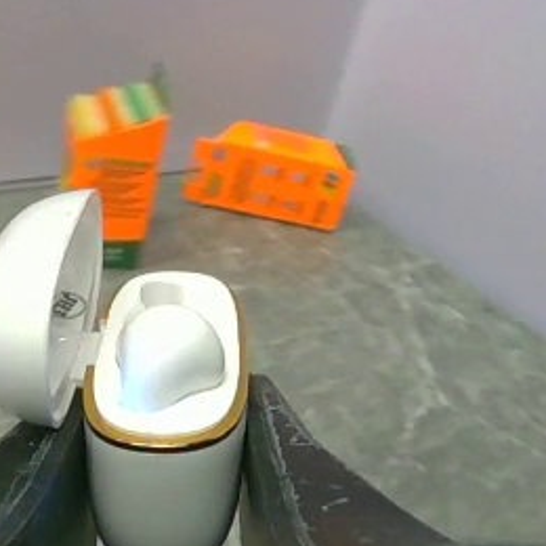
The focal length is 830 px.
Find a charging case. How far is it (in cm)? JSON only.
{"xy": [158, 366], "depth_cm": 10.9}
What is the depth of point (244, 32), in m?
0.856
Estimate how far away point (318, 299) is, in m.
0.734
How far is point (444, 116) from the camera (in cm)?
86.4
